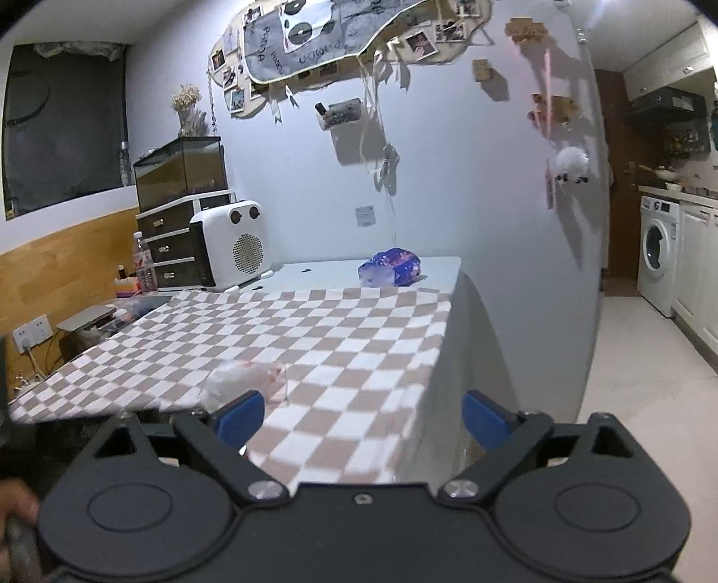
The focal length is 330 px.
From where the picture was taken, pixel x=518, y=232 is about 80.8 centimetres away.
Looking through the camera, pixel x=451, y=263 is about 81.4 centimetres away.
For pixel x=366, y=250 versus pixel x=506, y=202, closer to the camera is pixel x=506, y=202.
